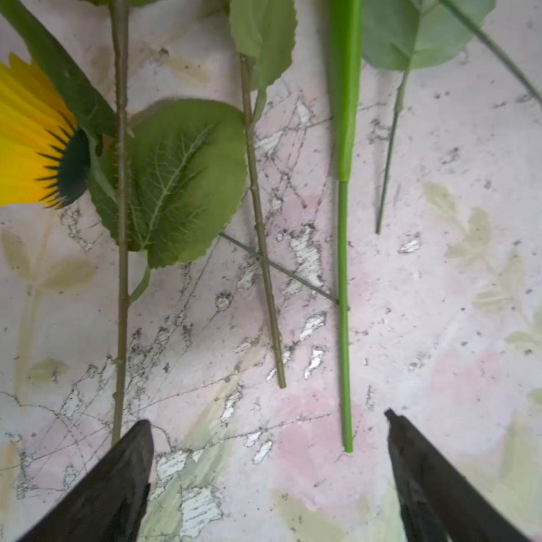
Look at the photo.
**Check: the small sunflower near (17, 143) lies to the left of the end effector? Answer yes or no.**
Yes

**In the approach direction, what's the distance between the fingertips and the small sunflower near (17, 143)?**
Around 59 mm

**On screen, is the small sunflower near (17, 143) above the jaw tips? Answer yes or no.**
Yes

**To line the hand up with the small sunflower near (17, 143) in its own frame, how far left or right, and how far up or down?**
96 mm to the left; 74 mm up

